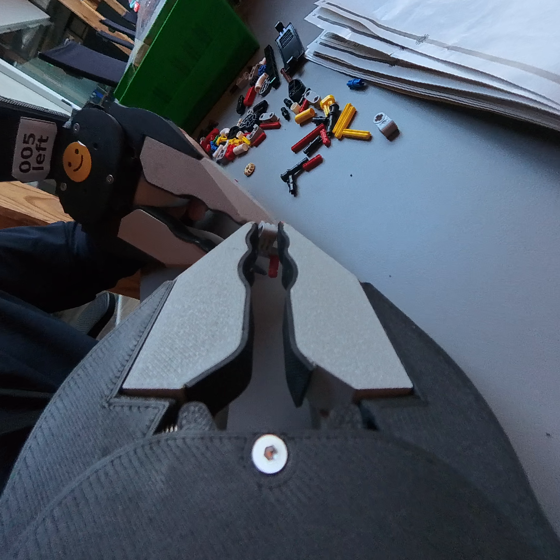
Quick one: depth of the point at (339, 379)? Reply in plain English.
The camera sees the point at (339, 379) at a depth of 3 inches.
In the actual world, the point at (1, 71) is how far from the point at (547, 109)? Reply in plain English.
Taking depth into account, the point at (1, 71) and the point at (547, 109) are 222 inches apart.
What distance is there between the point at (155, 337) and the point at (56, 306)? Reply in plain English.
The direct distance between the point at (155, 337) and the point at (56, 306) works out to 17 inches.
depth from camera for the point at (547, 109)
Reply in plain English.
In camera coordinates, the point at (547, 109) has a depth of 4 inches.
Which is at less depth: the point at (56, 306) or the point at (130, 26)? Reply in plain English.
From the camera's viewpoint, the closer of the point at (56, 306) and the point at (130, 26) is the point at (56, 306).
